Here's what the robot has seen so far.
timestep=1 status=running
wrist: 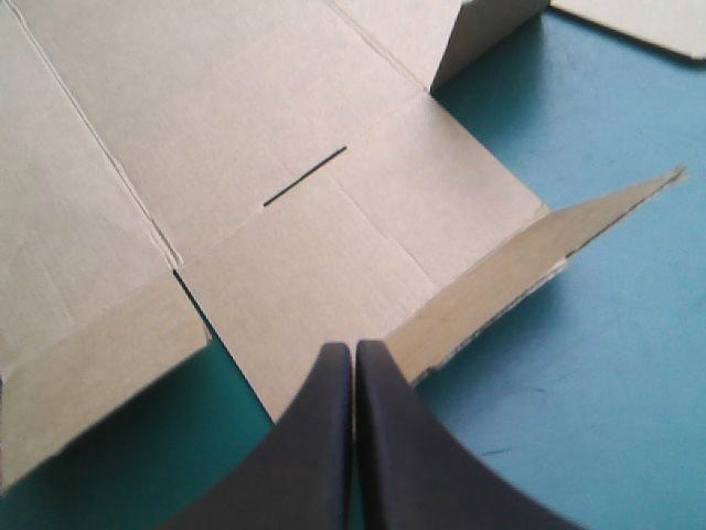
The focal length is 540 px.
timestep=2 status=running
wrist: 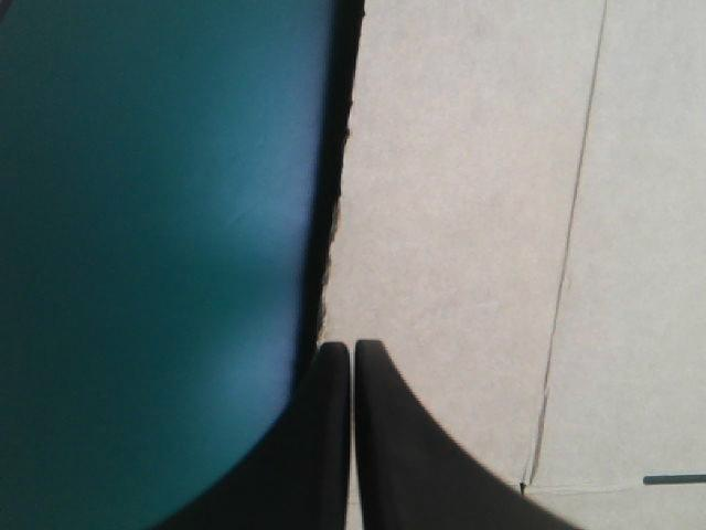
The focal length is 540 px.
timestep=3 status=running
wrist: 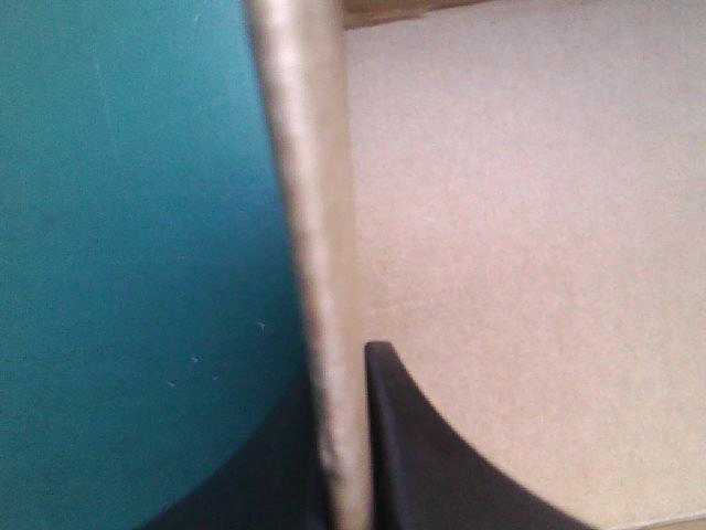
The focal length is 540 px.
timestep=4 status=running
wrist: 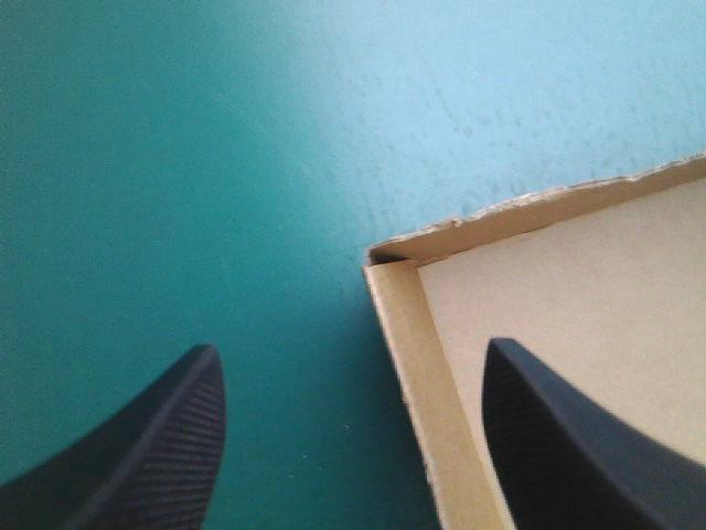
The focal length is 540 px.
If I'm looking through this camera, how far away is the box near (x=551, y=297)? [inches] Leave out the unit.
11.1
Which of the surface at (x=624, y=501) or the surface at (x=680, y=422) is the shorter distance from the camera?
surface at (x=624, y=501)
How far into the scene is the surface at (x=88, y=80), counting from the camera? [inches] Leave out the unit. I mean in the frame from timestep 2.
6.4
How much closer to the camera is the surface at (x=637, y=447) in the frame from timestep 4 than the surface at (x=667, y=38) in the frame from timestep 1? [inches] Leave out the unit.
9.7
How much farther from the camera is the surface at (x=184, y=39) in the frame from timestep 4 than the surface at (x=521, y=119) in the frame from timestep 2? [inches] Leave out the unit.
4.9
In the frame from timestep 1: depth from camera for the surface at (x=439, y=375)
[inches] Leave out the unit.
10.2
